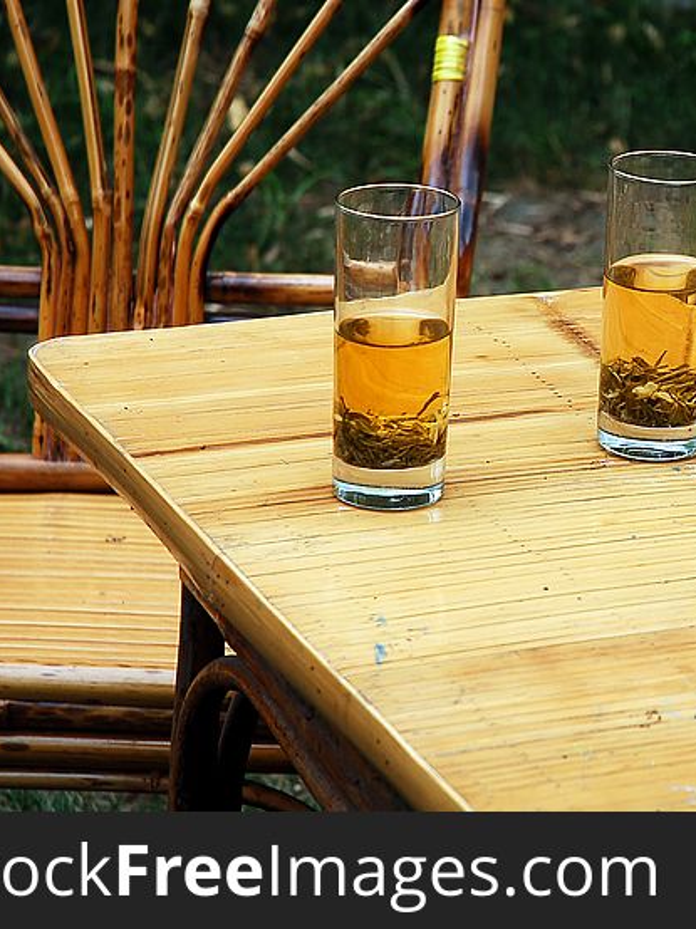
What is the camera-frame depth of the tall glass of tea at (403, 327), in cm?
243.6
